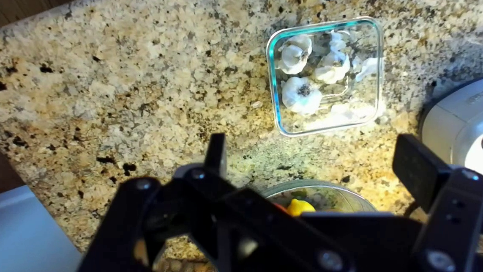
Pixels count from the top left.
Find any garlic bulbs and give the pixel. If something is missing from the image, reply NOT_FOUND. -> x=296, y=99
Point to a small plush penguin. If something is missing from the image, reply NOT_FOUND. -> NOT_FOUND
